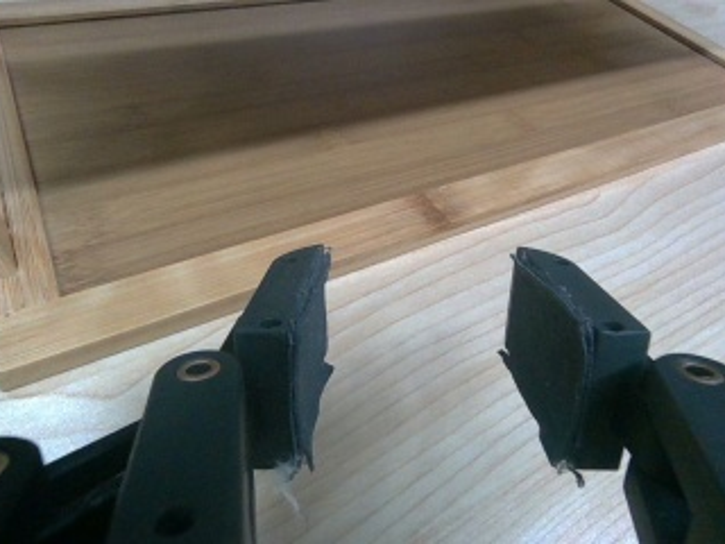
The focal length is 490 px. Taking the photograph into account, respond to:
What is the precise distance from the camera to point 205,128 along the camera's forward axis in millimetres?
223

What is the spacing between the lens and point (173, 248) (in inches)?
6.98

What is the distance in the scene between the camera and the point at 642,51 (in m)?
0.340

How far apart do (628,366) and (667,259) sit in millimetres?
167

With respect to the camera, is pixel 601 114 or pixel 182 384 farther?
pixel 601 114

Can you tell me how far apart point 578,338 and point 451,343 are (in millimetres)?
96

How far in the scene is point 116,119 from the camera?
219 mm

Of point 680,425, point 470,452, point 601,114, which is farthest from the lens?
point 601,114

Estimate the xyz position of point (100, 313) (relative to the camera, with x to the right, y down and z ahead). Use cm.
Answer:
(-8.0, 1.3, 15.1)

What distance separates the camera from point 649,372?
71mm

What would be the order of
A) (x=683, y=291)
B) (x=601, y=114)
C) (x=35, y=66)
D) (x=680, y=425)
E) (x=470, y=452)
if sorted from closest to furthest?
(x=680, y=425)
(x=470, y=452)
(x=683, y=291)
(x=35, y=66)
(x=601, y=114)

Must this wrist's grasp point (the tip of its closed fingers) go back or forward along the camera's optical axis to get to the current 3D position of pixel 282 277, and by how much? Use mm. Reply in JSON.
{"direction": "back", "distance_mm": 19}

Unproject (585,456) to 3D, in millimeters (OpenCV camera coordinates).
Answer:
(36, 30, 79)

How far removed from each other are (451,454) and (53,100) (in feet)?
0.733

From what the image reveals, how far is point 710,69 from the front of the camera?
33.5cm

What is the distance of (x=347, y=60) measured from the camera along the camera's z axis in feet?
0.911

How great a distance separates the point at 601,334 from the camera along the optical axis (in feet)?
0.238

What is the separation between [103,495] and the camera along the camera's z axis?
6.3 cm

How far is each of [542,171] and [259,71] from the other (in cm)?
15.3

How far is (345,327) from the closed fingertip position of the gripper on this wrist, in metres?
0.060

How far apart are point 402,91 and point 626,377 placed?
222 mm

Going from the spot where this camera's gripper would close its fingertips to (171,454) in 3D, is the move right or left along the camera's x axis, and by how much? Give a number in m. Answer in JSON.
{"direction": "left", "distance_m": 0.034}

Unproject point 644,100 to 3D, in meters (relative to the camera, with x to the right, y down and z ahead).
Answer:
(0.172, -0.104, 0.294)

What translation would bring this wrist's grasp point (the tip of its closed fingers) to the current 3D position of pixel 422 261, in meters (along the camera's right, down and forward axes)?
(0.011, -0.012, 0.079)

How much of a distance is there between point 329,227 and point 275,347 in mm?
113

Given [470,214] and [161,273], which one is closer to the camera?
[161,273]

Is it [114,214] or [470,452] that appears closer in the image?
[470,452]
